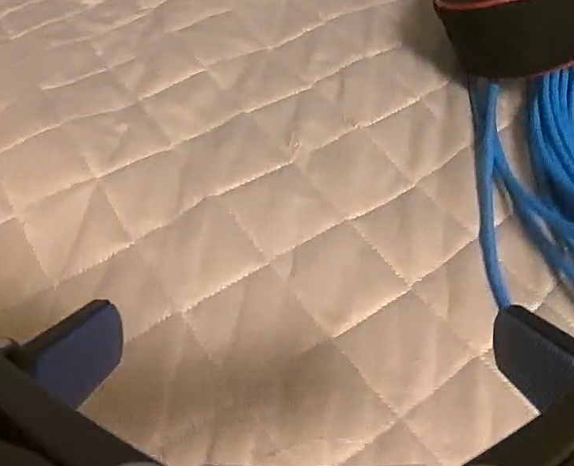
### Distance of the point at (64, 242) from the lens?
[1] 27 centimetres
[2] 3 centimetres
[3] 12 centimetres
[4] 6 centimetres
[1]

### Distance of the point at (209, 424) from the lens?
[1] 2 centimetres
[2] 11 centimetres
[3] 5 centimetres
[4] 22 centimetres
[4]

### Distance of the point at (526, 453) from the lens?
[1] 6 centimetres
[2] 17 centimetres
[3] 4 centimetres
[4] 10 centimetres
[1]

